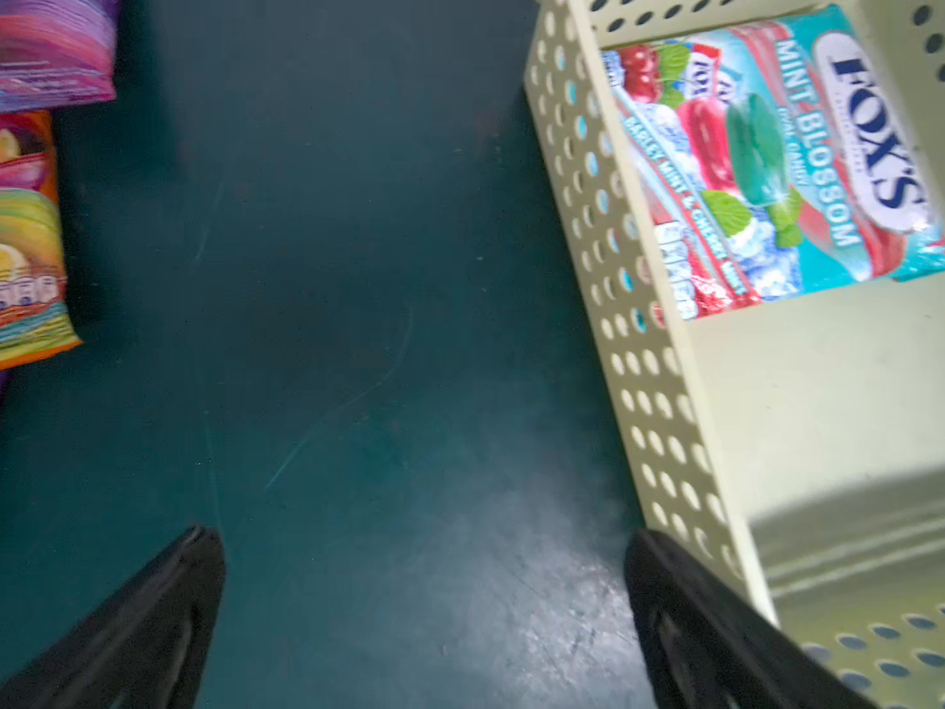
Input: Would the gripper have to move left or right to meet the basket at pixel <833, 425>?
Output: My answer: right.
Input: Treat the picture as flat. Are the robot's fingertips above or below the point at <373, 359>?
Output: The robot's fingertips appear below the point at <373, 359> in the picture.
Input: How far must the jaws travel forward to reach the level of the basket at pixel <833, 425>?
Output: Still 0.095 m.
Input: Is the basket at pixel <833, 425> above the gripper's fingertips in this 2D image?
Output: Yes.
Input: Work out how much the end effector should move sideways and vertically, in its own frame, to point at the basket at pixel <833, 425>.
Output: The gripper should go 0.191 m right and 0.048 m down.
